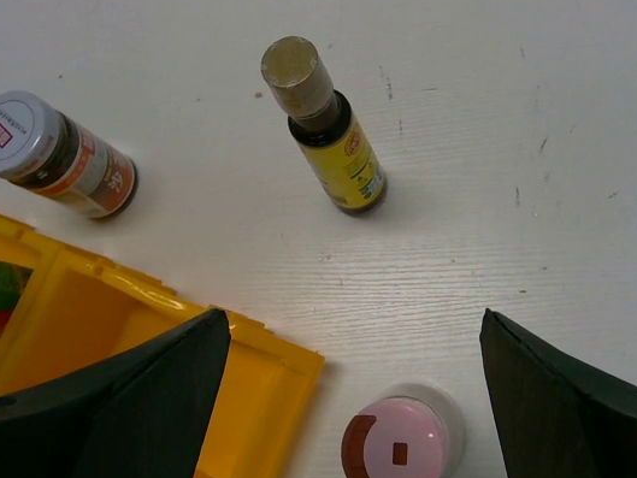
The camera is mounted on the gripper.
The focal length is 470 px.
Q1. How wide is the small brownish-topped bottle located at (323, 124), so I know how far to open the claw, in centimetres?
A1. A grasp on the small brownish-topped bottle located at (323, 124) requires a jaw opening of about 3.3 centimetres.

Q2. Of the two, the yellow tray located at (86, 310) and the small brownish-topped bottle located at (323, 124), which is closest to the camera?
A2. Looking at the yellow tray located at (86, 310) and the small brownish-topped bottle located at (323, 124), what sits nearer the lens is the small brownish-topped bottle.

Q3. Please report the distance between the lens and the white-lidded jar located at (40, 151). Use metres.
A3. Along the camera's viewing axis, the white-lidded jar located at (40, 151) is 0.310 metres out.

